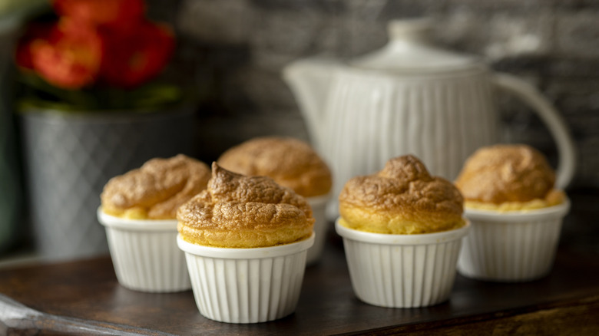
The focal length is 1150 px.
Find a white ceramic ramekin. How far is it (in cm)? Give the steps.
Pixel: (246, 281)
Endpoints: (192, 281), (302, 279)
Apparent size = √((302 − 192)² + (281 − 279)²) = 110 px
Actual size ≈ 6.7 cm
Depth = focal length × actual size ÷ apparent size = 1150 × 6.7 ÷ 110 = 70.0 cm
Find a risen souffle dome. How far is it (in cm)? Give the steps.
Pixel: (244, 213)
Endpoints: (178, 212), (312, 216)
Apparent size = √((312 − 178)² + (216 − 212)²) = 134 px
Actual size ≈ 8.1 cm
Depth = focal length × actual size ÷ apparent size = 1150 × 8.1 ÷ 134 = 69.5 cm
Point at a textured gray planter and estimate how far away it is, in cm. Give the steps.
Pixel: (87, 169)
Endpoints: (32, 219), (187, 109)
Apparent size = √((187 − 32)² + (219 − 109)²) = 190 px
Actual size ≈ 16.3 cm
Depth = focal length × actual size ÷ apparent size = 1150 × 16.3 ÷ 190 = 98.7 cm
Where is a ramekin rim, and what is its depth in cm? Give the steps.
Pixel: (244, 251)
Endpoints: (181, 249), (313, 243)
Apparent size = √((313 − 181)² + (249 − 243)²) = 132 px
Actual size ≈ 8.0 cm
Depth = focal length × actual size ÷ apparent size = 1150 × 8.0 ÷ 132 = 69.7 cm
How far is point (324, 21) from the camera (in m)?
1.022
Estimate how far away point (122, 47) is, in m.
0.990
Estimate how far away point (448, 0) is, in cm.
93.3
